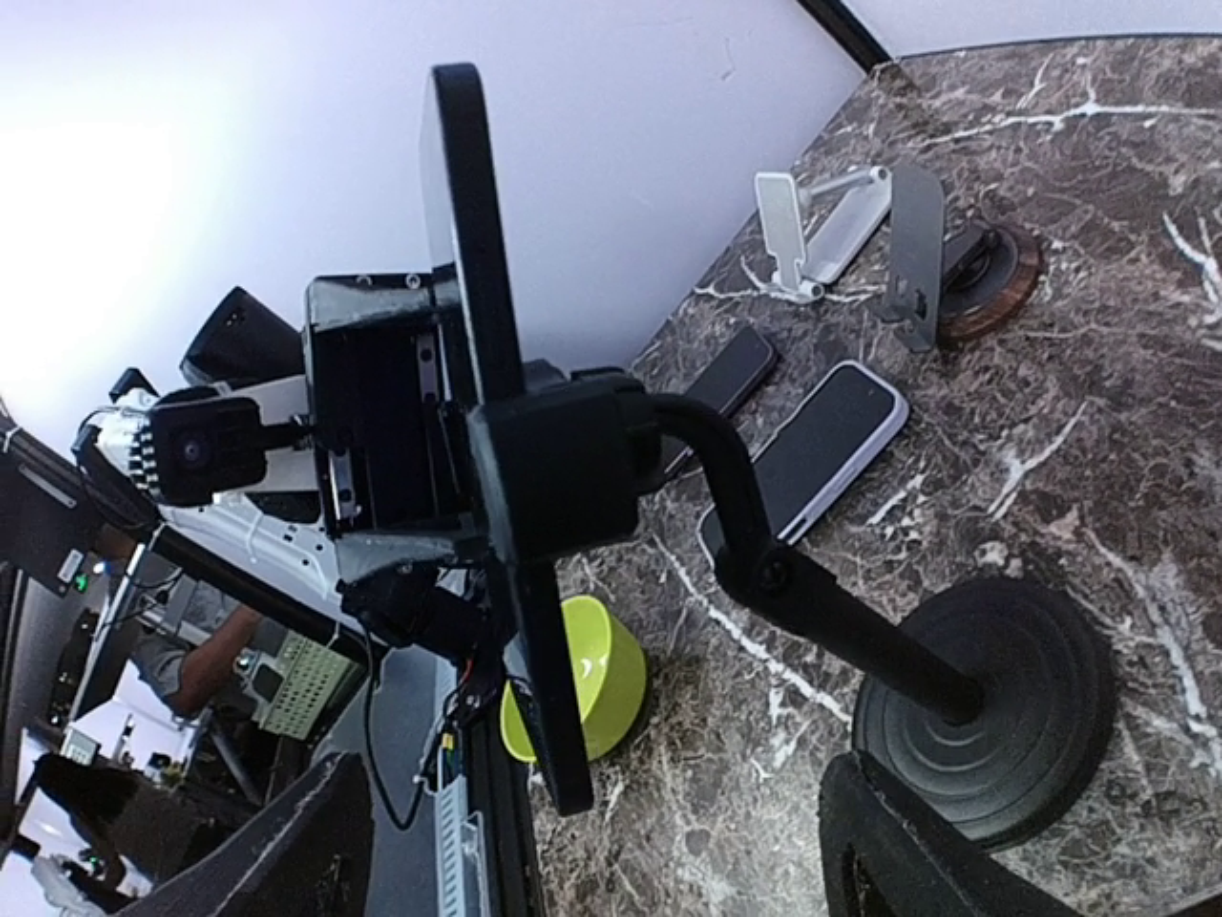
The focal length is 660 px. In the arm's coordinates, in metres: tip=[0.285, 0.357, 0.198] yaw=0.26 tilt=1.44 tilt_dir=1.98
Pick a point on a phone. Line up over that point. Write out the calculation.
Phone: pixel (854, 411)
Spot straight below the gripper: (996, 887)
Error right in the picture ≈ 0.028 m, ignoring height (the point only appears left of the landing spot because of the viewpoint)
Error up in the picture ≈ 0.260 m
Picture right, in the arm's axes = (cos(yaw), sin(yaw)) = (cos(0.26), sin(0.26)) = (0.966, 0.257)
Picture up, in the arm's axes = (-sin(yaw), cos(yaw)) = (-0.257, 0.966)
Move = error right × picture right + error up × picture up = 0.028 × (0.966, 0.257) + 0.260 × (-0.257, 0.966) = (-0.040, 0.258) m
New position = tip + move = (0.285, 0.357) + (-0.040, 0.258) = (0.245, 0.615) m
Length of the move = √((-0.040)² + 0.258²) = 0.261 m
Lined up before moving (within 0.02 m)? 0.261 ≥ 0.02, so no
